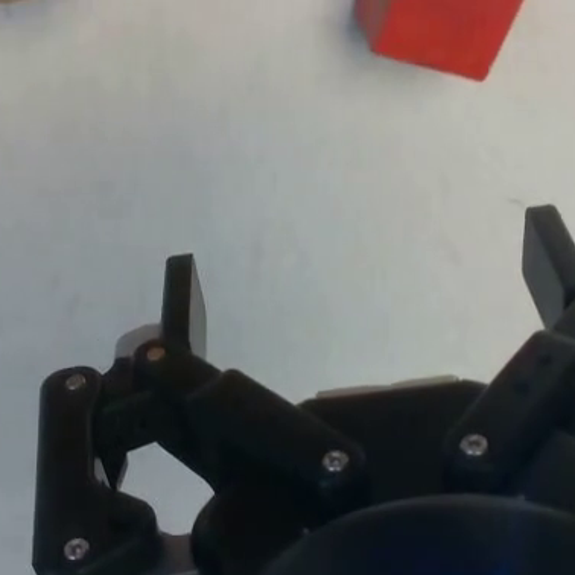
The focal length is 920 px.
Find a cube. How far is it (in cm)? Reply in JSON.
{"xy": [437, 32], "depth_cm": 35.1}
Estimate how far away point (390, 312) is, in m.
0.50
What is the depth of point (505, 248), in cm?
48.0
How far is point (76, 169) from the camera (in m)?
0.43
